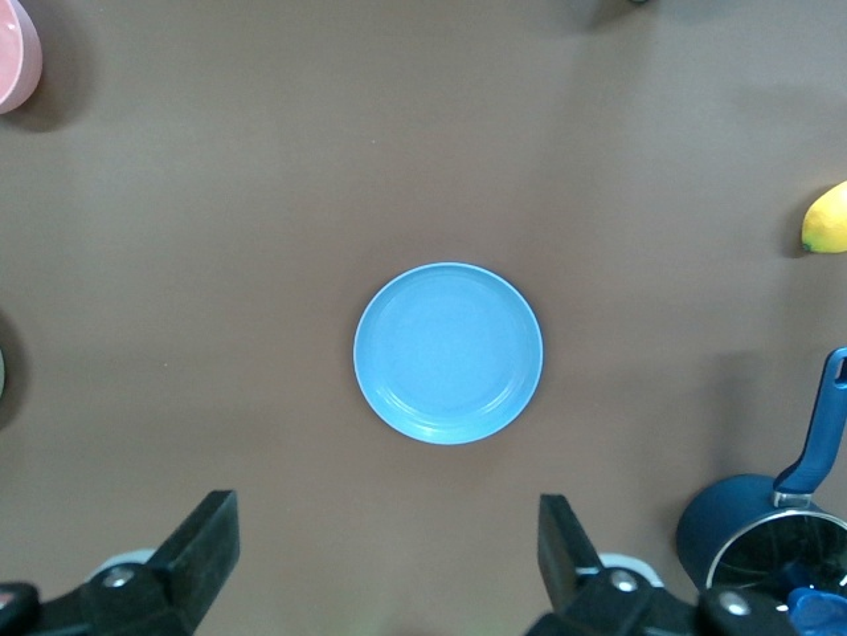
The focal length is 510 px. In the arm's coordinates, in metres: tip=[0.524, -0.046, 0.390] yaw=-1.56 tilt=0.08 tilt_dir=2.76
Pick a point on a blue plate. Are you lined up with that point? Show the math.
Blue plate: pixel (447, 357)
Spot straight below the gripper: (424, 305)
Offset right in the image ≈ 0.024 m
Offset up in the image ≈ -0.057 m
Image right, in the arm's axes = (cos(yaw), sin(yaw)) = (cos(-1.56), sin(-1.56)) = (0.011, -1.000)
Image up, in the arm's axes = (-sin(yaw), cos(yaw)) = (1.000, 0.011)
Move = offset right × image right + offset up × image up = 0.024 × (0.011, -1.000) + (-0.057) × (1.000, 0.011) = (-0.057, -0.025) m
New position = tip + move = (0.524, -0.046) + (-0.057, -0.025) = (0.467, -0.071) m
Length of the move = √((-0.057)² + (-0.025)²) = 0.062 m
Lined up (within 0.02 m)? 0.062 ≥ 0.02, so no
